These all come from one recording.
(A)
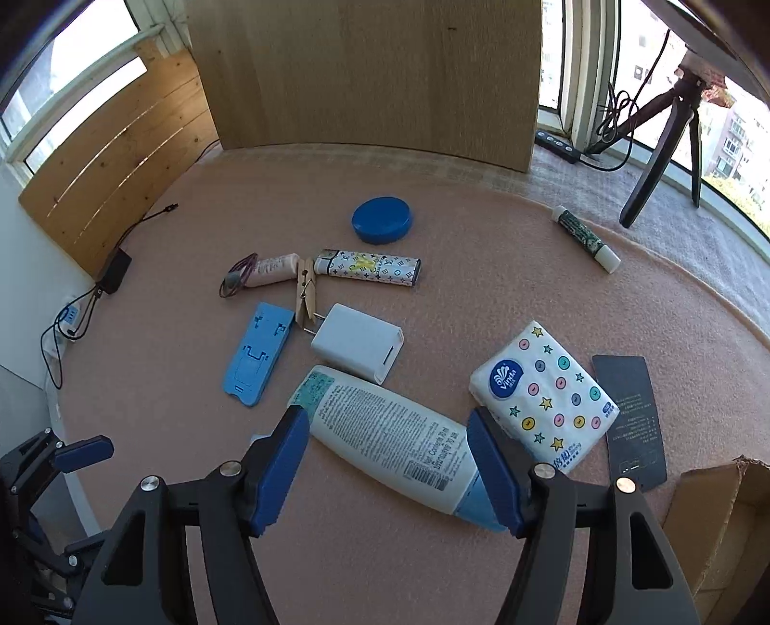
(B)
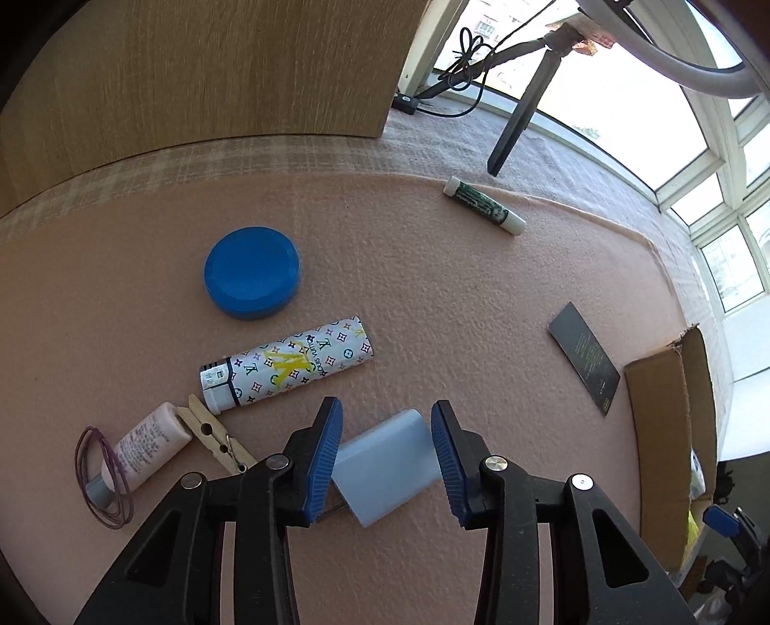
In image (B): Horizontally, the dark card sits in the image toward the right.
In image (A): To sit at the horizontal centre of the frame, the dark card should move left.
